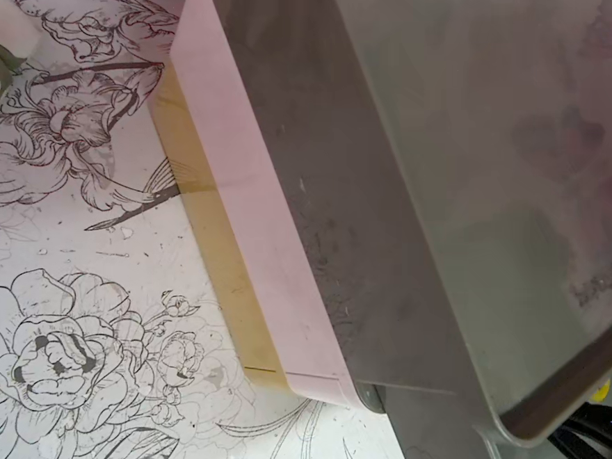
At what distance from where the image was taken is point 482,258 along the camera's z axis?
0.138m

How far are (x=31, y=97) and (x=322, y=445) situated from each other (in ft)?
0.927

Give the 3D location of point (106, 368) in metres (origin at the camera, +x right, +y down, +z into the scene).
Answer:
(-0.118, 0.077, 0.279)

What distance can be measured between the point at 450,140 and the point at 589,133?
7.1cm

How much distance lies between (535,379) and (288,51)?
4.89 inches

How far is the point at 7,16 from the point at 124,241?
0.464ft

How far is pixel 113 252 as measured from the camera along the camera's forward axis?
29.3cm

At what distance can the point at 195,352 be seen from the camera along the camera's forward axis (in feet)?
0.988

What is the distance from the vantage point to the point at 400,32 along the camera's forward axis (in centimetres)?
14.1

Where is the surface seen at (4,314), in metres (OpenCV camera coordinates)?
(-0.167, 0.044, 0.264)

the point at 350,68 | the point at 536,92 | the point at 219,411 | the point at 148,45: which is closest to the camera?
the point at 350,68

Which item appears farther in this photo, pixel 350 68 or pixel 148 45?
pixel 148 45

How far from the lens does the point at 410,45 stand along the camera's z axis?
14.2 cm

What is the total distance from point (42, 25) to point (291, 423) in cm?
29.1

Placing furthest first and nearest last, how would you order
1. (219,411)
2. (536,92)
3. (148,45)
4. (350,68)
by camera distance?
(148,45) → (219,411) → (536,92) → (350,68)

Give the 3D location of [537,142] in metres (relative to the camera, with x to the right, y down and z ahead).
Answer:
(0.080, -0.028, 0.160)

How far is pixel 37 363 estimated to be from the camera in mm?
266

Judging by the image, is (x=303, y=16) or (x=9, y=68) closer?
(x=303, y=16)

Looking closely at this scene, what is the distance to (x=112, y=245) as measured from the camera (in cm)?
29.3

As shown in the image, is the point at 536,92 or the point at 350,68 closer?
the point at 350,68

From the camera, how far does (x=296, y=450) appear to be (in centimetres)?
31.6

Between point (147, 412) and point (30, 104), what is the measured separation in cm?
18.9

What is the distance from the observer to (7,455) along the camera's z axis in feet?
0.826
